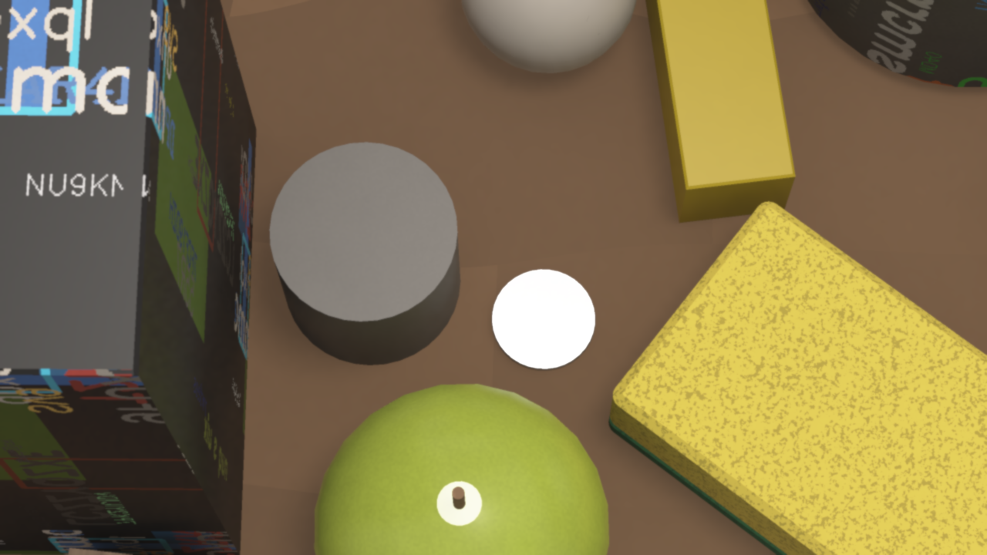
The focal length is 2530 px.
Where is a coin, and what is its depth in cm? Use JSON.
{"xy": [543, 320], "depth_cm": 56.0}
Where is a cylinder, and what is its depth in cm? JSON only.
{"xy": [367, 253], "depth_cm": 52.9}
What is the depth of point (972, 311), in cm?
56.2
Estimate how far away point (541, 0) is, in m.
0.545
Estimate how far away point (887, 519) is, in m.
0.521
